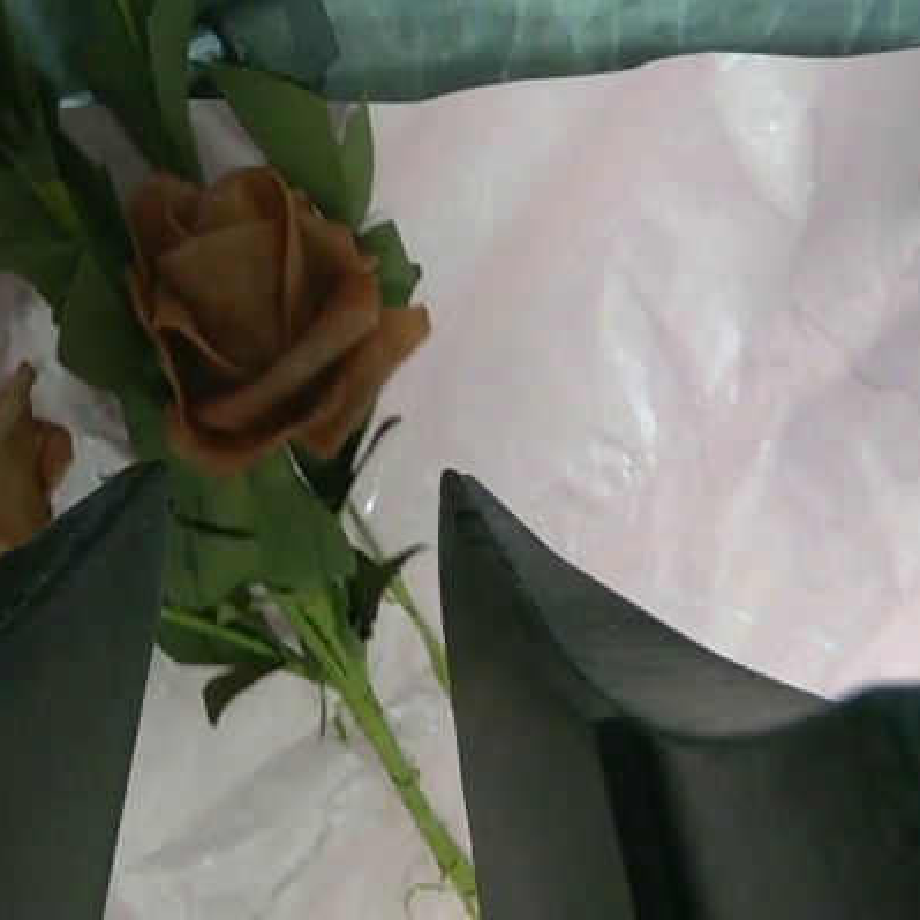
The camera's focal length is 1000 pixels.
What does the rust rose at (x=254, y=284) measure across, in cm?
3.4 cm
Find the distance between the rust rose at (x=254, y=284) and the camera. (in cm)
14.9 cm
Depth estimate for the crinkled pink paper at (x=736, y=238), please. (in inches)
10.7 in
